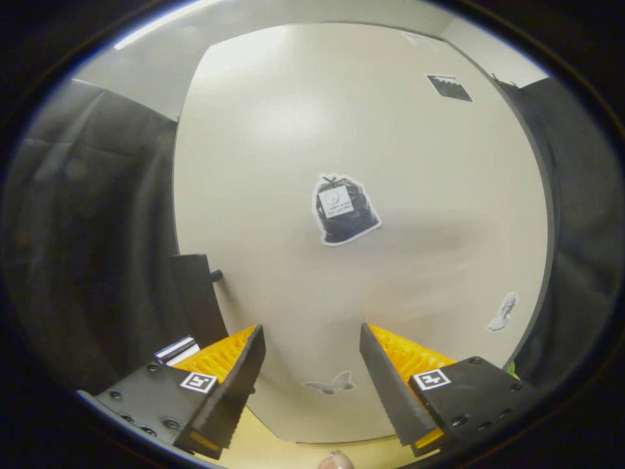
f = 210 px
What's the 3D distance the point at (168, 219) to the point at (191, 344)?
Approximately 22.3 in.
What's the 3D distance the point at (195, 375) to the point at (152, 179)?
Approximately 35.9 in.
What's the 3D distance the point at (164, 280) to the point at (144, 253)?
Approximately 5.7 in.
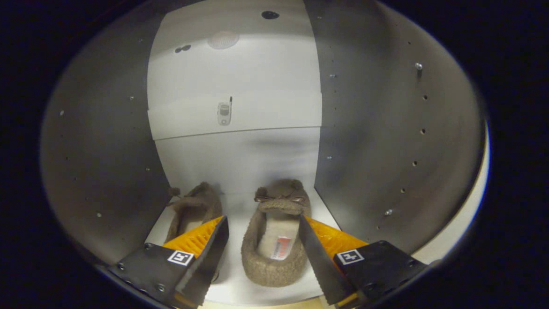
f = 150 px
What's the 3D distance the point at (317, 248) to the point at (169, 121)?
Approximately 13.1 in.
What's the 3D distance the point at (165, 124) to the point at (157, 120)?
Approximately 1.0 in.
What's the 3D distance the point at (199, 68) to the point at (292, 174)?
Approximately 12.6 in.
